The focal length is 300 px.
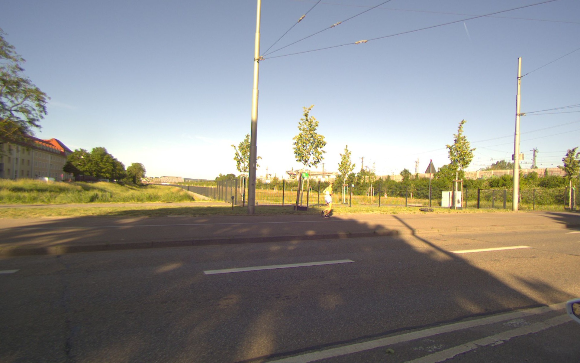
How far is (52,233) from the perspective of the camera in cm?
707

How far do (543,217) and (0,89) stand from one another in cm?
4208

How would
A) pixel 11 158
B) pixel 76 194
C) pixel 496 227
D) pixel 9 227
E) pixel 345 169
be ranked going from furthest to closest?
pixel 11 158
pixel 345 169
pixel 76 194
pixel 496 227
pixel 9 227

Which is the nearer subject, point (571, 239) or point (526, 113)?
point (571, 239)

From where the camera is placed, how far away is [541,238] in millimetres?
9749

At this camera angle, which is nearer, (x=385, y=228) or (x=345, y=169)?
(x=385, y=228)

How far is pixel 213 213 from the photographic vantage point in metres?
11.6

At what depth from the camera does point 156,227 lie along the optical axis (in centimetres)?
832

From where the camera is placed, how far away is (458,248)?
738cm

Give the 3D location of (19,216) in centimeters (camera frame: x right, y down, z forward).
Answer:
(-811, 93, 885)

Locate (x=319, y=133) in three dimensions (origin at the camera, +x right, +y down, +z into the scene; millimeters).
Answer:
(1492, -2637, 16359)

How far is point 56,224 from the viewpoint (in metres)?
8.00

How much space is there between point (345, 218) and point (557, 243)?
258 inches

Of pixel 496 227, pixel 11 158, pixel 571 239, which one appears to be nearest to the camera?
pixel 571 239

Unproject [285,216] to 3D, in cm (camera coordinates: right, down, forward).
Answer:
(-27, 125, 1199)

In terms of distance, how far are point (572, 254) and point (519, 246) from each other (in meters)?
1.05

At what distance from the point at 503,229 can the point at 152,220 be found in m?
13.2

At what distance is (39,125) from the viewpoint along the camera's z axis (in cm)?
2921

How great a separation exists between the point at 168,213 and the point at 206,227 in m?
2.93

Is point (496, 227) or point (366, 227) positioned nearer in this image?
point (366, 227)

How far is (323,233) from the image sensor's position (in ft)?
31.3

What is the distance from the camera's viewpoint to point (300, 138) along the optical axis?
15.7 m

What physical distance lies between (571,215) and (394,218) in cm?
1448
